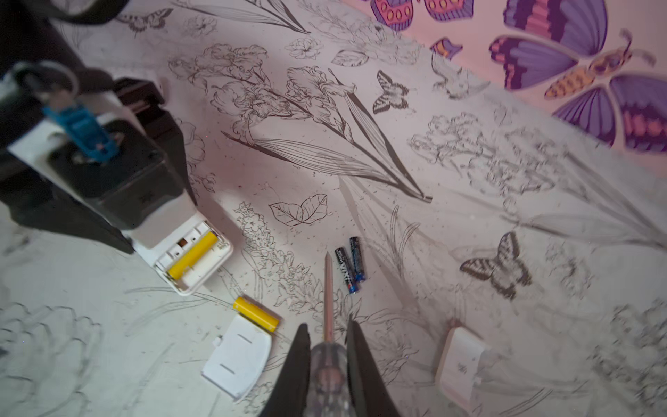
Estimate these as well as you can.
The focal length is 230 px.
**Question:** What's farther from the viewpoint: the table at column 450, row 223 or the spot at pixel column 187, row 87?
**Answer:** spot at pixel column 187, row 87

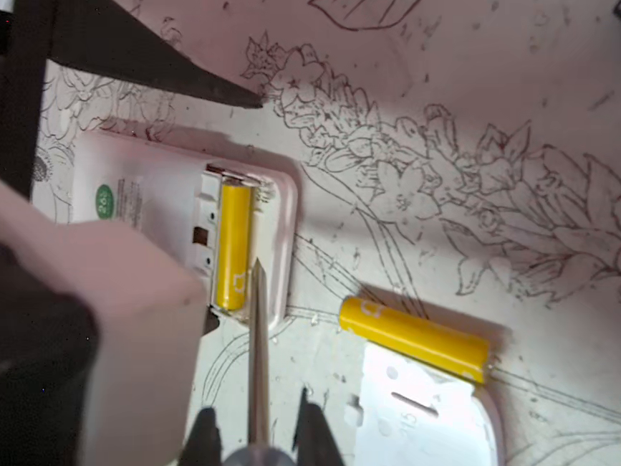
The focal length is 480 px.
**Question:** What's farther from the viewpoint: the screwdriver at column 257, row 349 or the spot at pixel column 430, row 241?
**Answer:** spot at pixel column 430, row 241

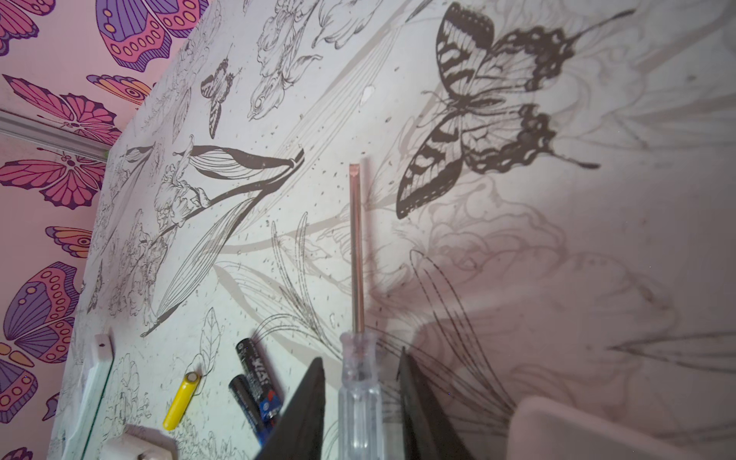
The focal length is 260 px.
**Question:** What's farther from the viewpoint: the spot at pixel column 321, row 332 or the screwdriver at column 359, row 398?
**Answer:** spot at pixel column 321, row 332

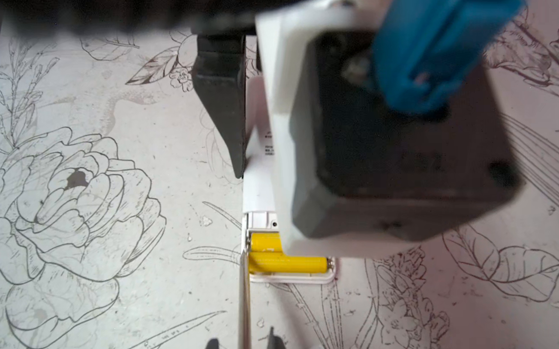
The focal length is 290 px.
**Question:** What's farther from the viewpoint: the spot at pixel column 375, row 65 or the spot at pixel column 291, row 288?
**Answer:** spot at pixel column 291, row 288

